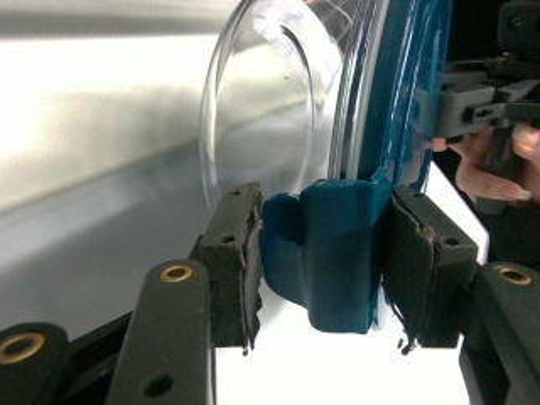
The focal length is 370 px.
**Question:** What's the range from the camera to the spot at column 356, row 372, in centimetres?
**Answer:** 21.9 cm.

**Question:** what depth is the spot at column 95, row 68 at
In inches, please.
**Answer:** 7.9 in.

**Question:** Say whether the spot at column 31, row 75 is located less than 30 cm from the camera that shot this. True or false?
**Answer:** True.

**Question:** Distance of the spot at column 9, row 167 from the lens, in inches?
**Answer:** 5.9 in.

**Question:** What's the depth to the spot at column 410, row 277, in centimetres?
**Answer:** 8.0 cm.

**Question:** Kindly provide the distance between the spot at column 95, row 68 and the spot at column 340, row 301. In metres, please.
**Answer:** 0.183 m.

